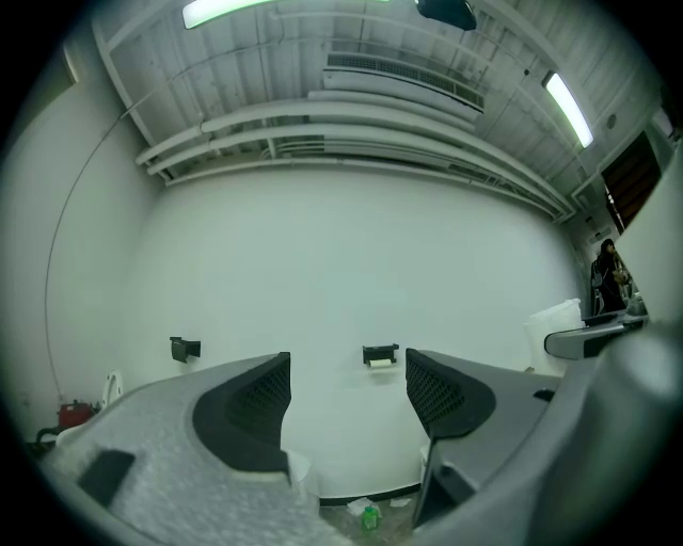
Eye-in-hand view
the depth at the spot at (442, 235)? In m, please. Tell me briefly. Close to 1.098 metres.
Are the camera and the spot at (390, 149) separated by more than 3 metres? Answer yes or no. no
Please report the distance between the lens and the spot at (336, 141). In m, please. Tell me briefly. 1.105 metres from the camera.
Say whether the spot at (401, 384) is located less than 0.3 metres from the camera that shot this. Answer yes or no. no
Find how much deeper the spot at (288, 230) is than the spot at (243, 324) in this image. In m, please. Tell me briefly. by 0.220 metres
